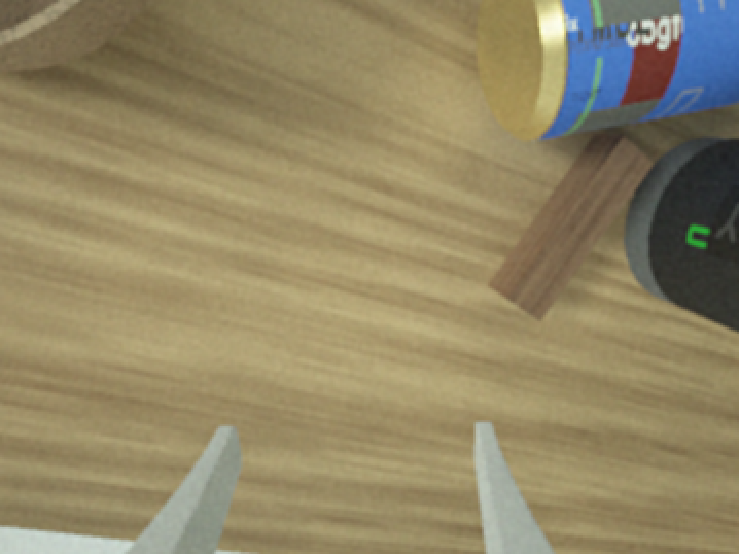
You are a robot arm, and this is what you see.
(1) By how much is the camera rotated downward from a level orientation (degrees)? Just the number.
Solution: 70
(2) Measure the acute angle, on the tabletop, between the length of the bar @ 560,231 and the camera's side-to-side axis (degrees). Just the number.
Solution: 55
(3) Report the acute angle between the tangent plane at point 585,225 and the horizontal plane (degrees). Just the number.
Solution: 0
